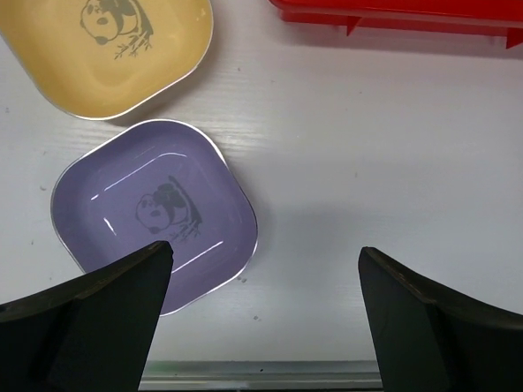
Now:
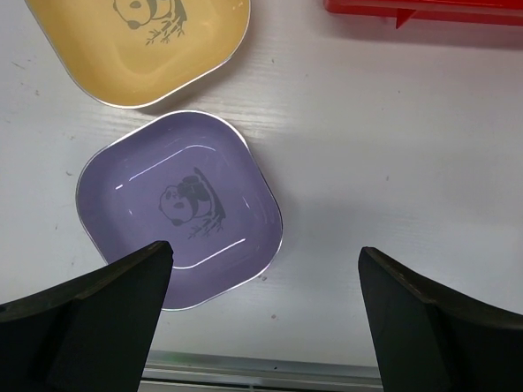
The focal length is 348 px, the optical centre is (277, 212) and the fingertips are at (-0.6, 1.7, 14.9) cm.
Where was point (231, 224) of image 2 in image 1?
[207, 228]
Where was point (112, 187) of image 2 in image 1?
[87, 198]
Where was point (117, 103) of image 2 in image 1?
[88, 116]
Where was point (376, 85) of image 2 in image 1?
[335, 89]
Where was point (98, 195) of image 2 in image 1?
[73, 207]
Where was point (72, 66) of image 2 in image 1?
[41, 82]
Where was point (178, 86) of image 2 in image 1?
[149, 95]
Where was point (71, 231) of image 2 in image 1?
[47, 246]
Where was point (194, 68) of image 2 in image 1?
[163, 78]
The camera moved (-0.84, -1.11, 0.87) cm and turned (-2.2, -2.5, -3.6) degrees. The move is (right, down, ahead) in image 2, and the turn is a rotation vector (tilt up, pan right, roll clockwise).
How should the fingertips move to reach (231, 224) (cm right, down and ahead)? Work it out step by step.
Match in image 1: (207, 228)
Lens distortion: small
With the camera's turn undone = (207, 228) rotated by (2.2, 2.5, 3.6) degrees = (222, 211)
Shift in y = 211 - 224 = -13 px
Pixels from centre = 211 - 212 = -1 px
Depth = (focal length * move down - pixels from centre * move ahead) / shift = (348 * (-1.11) - (-1) * 0.87) / (-13) = (-386.28 - (-0.87)) / (-13) = -385.41 / (-13) = 29.6 cm
Right of the camera = (x - centre x) * depth / focal length = (231 - 277) * 29.6 / 348 = -3.9 cm
Down from the camera = (y - centre y) * depth / focal length = (224 - 212) * 29.6 / 348 = 1.0 cm
From the fingertips = (right, down, depth) - fingertips = (-3.9, 1.0, 29.6) - (-0.6, 1.7, 14.9) = (-3.3, -0.7, 14.7) cm
If I closed now, would that point be between the fingertips? no
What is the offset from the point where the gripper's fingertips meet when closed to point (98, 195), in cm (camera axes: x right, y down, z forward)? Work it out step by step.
Match in image 1: (73, 207)
Lens distortion: small
With the camera's turn undone = (73, 207) rotated by (2.2, 2.5, 3.6) degrees = (94, 182)
Shift in y = 182 - 195 = -13 px
Pixels from centre = 182 - 212 = -30 px
Depth = (focal length * move down - pixels from centre * move ahead) / shift = (348 * (-1.11) - (-30) * 0.87) / (-13) = (-386.28 - (-26.1)) / (-13) = -360.18 / (-13) = 27.7 cm
Right of the camera ~ -14.4 cm
Down from the camera ~ -1.4 cm
From the fingertips = (right, down, depth) - fingertips = (-14.4, -1.4, 27.7) - (-0.6, 1.7, 14.9) = (-13.8, -3.1, 12.8) cm
If I closed now, would that point be between the fingertips? no
